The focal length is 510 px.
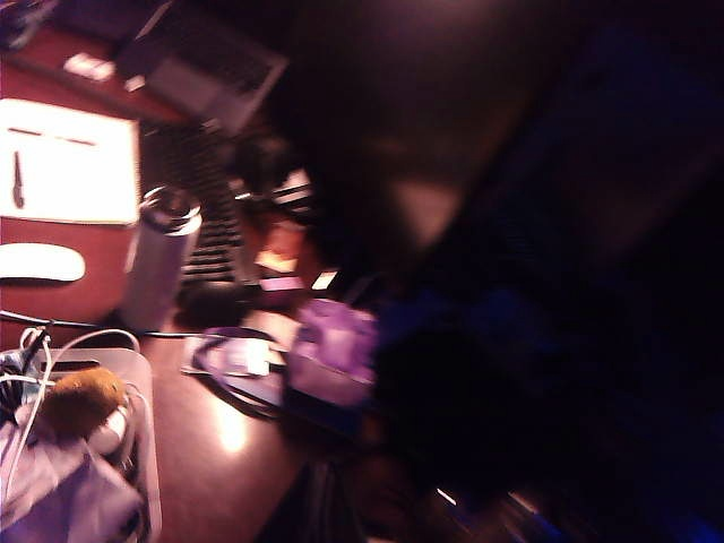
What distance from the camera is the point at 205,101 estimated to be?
1.104 meters

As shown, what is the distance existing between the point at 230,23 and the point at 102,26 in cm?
29.2

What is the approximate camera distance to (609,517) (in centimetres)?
79.0

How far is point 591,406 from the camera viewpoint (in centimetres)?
86.2

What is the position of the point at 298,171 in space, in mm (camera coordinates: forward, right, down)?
(1040, -142, -199)

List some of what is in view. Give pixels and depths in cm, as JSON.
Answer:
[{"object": "kiwi", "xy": [83, 398], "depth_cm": 48.3}]

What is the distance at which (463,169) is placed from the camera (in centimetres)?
61.4

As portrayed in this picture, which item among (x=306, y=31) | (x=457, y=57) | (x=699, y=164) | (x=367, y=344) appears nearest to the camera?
(x=457, y=57)

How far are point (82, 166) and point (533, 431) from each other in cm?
86.3

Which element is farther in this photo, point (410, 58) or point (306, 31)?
point (306, 31)

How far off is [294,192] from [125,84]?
1.456ft

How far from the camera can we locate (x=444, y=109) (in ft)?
2.109

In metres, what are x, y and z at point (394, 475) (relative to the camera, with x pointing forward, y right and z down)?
(0.692, 0.034, 0.276)

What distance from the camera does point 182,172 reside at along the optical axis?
3.028 feet

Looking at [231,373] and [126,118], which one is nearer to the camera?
[231,373]

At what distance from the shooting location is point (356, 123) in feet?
2.787

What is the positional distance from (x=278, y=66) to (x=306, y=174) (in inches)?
11.20

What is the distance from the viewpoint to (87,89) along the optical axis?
39.82 inches
